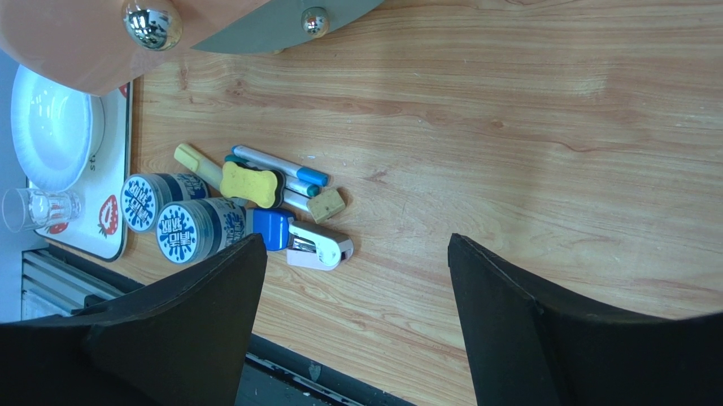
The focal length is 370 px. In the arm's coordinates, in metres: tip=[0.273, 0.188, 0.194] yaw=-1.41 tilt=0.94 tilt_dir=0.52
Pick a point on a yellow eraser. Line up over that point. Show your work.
Yellow eraser: at (327, 204)
Spot straight below the gripper: (449, 215)
Offset right in the picture ≈ -0.109 m
Offset up in the picture ≈ 0.010 m
Picture right, in the arm's axes = (cos(yaw), sin(yaw)) = (cos(-1.41), sin(-1.41)) = (0.160, -0.987)
Picture up, in the arm's axes = (-sin(yaw), cos(yaw)) = (0.987, 0.160)
Move = offset right × picture right + offset up × picture up = -0.109 × (0.160, -0.987) + 0.010 × (0.987, 0.160) = (-0.008, 0.109) m
New position = tip + move = (0.273, 0.188) + (-0.008, 0.109) = (0.265, 0.297) m
Distance to move = √((-0.008)² + 0.109²) = 0.109 m
Already lined up (within 0.02 m)? 0.109 ≥ 0.02, so no
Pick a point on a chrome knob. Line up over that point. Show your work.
Chrome knob: at (151, 17)
Spot straight below the gripper: (449, 215)
Offset right in the picture ≈ -0.072 m
Offset up in the picture ≈ 0.093 m
Picture right, in the arm's axes = (cos(yaw), sin(yaw)) = (cos(-1.41), sin(-1.41)) = (0.160, -0.987)
Picture up, in the arm's axes = (-sin(yaw), cos(yaw)) = (0.987, 0.160)
Move = offset right × picture right + offset up × picture up = -0.072 × (0.160, -0.987) + 0.093 × (0.987, 0.160) = (0.080, 0.086) m
New position = tip + move = (0.273, 0.188) + (0.080, 0.086) = (0.353, 0.274) m
Distance to move = √(0.080² + 0.086²) = 0.117 m
Already lined up (within 0.02 m)? 0.117 ≥ 0.02, so no
